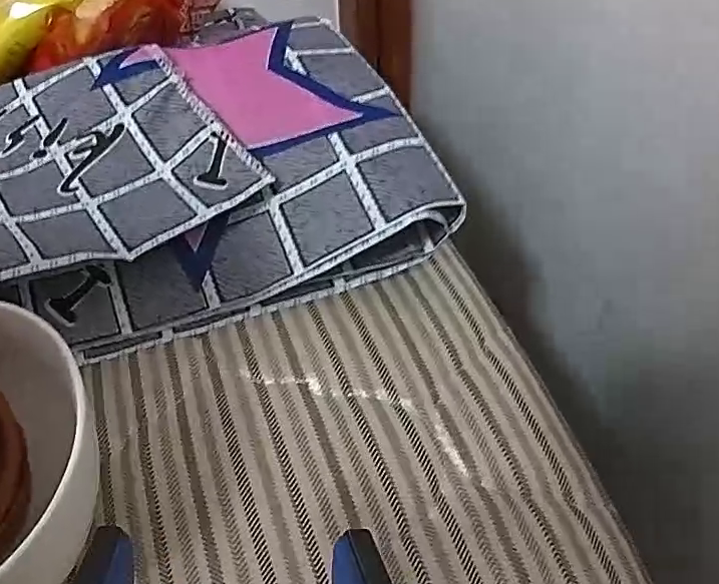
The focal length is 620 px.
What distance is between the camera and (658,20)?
26.4cm

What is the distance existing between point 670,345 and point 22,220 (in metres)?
0.34

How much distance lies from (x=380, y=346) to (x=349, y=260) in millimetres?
44

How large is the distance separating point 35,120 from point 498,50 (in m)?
0.31

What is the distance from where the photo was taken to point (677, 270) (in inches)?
12.03

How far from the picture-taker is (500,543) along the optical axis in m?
0.19

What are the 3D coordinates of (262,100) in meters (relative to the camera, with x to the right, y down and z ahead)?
(-0.045, -0.097, 0.297)

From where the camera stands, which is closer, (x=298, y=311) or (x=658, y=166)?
(x=298, y=311)

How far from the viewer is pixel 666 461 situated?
1.105ft

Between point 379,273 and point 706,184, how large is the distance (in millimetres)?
173

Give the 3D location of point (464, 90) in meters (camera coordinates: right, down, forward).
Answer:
(0.088, -0.162, 0.473)

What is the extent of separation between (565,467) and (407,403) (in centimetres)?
6.6

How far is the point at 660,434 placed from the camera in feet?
1.12

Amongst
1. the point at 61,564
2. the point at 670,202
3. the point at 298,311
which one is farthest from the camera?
the point at 670,202

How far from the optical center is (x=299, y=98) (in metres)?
0.30

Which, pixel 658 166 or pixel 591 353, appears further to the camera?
pixel 591 353

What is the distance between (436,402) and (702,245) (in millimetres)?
171

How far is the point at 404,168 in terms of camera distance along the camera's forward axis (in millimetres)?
268

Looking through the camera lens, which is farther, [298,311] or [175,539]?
[298,311]

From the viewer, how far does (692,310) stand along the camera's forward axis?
0.30 meters

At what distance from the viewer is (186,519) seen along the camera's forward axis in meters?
0.19

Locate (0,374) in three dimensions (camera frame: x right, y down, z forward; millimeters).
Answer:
(-120, 25, 181)

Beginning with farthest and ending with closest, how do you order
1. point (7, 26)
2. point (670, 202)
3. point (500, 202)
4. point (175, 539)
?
point (500, 202) → point (7, 26) → point (670, 202) → point (175, 539)
